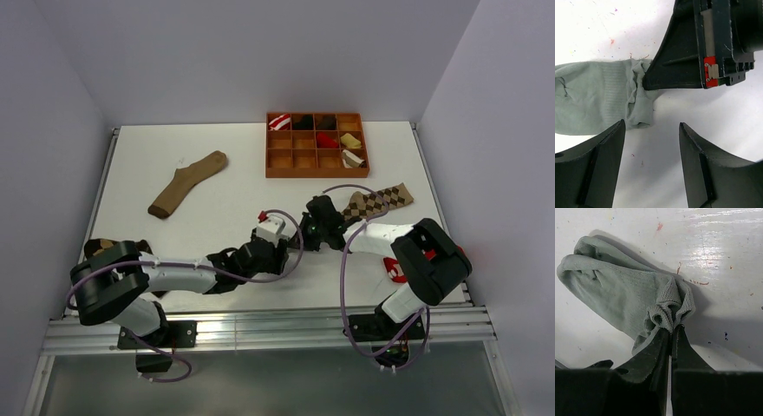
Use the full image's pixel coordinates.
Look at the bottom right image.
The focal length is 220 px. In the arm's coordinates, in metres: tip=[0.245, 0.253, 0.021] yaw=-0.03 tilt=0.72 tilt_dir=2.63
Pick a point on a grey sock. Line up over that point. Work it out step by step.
Grey sock: at (612, 291)
Where the gripper would land: (683, 323)
Error right in the picture ≈ -0.065 m
Error up in the picture ≈ 0.008 m
Picture right, in the arm's axes = (cos(yaw), sin(yaw)) = (cos(-0.03), sin(-0.03)) = (1.000, -0.030)
Picture up, in the arm's axes = (-sin(yaw), cos(yaw)) = (0.030, 1.000)
Move = error right × picture right + error up × picture up = -0.065 × (1.000, -0.030) + 0.008 × (0.030, 1.000) = (-0.065, 0.010) m
New position = tip + move = (0.245, 0.253) + (-0.065, 0.010) = (0.180, 0.263) m
Length of the move = √((-0.065)² + 0.010²) = 0.066 m
Lined up to begin with (within 0.02 m)? 0.066 ≥ 0.02, so no
